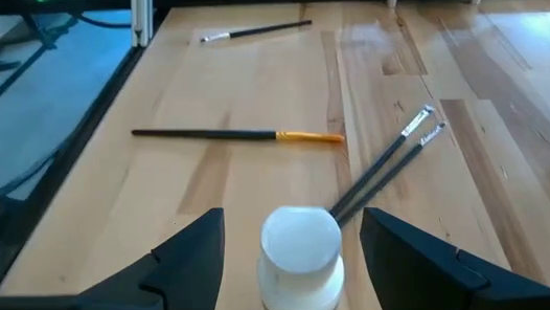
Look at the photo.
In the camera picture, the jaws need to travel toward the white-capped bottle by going down.
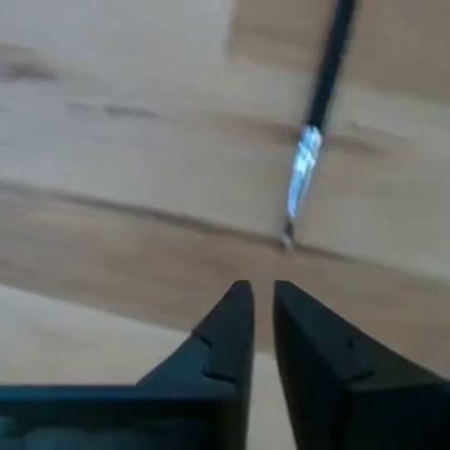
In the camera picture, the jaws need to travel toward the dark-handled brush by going up.
